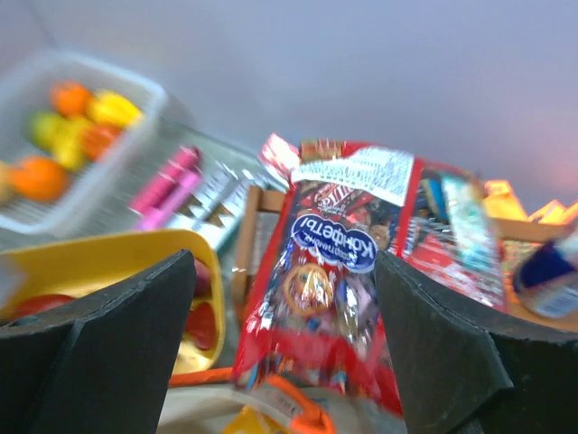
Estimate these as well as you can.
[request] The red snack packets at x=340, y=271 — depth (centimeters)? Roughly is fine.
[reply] Approximately 26 centimeters.
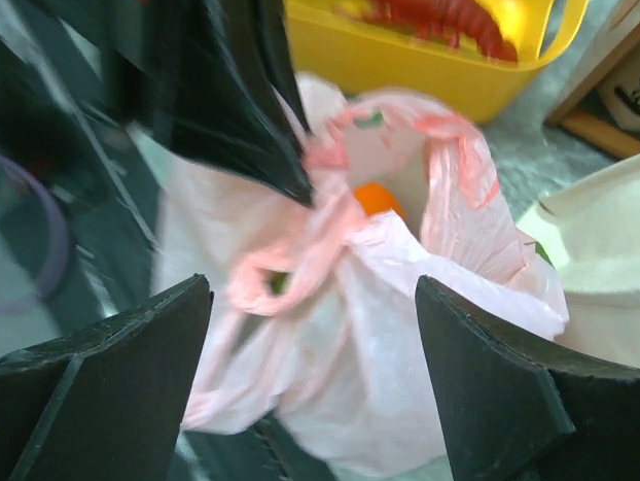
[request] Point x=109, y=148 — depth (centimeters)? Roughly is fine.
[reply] Approximately 44 centimeters.
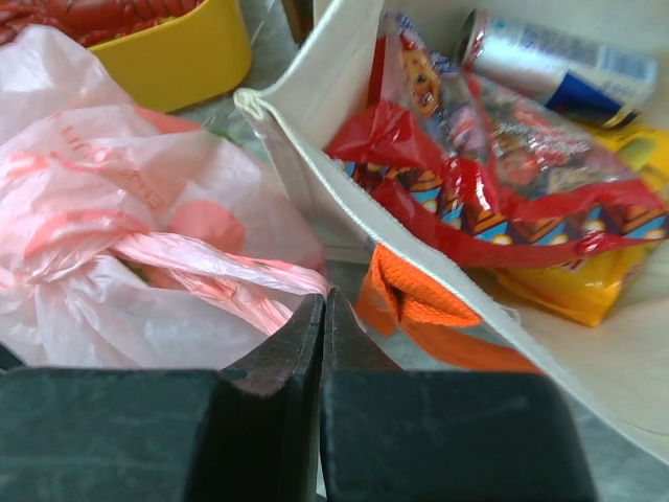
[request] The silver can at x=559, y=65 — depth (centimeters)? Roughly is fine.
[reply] Approximately 27 centimeters.
